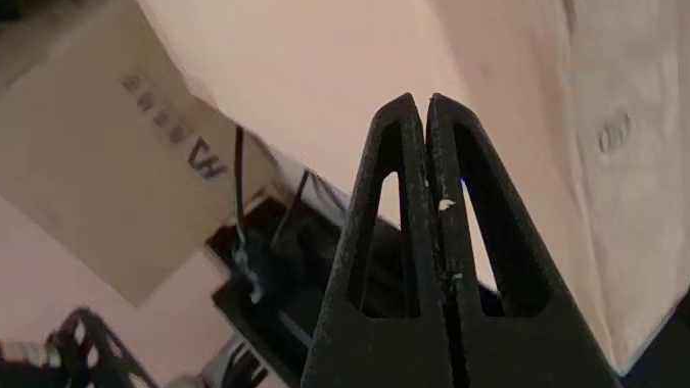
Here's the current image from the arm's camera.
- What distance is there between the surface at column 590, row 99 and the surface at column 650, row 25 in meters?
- Roughly 0.025m.
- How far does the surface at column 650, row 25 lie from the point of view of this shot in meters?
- Roughly 0.146m.
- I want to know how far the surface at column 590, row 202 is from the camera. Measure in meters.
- Roughly 0.159m.
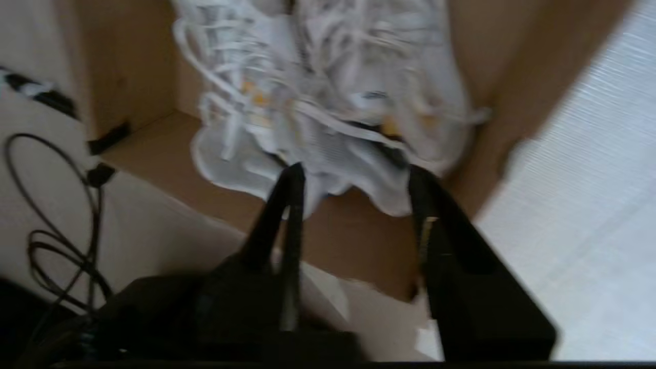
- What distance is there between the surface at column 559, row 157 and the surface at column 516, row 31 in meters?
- Roughly 0.126m.
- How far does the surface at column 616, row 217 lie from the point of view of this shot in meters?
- Roughly 0.296m.
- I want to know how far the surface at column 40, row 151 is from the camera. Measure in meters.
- Roughly 0.598m.
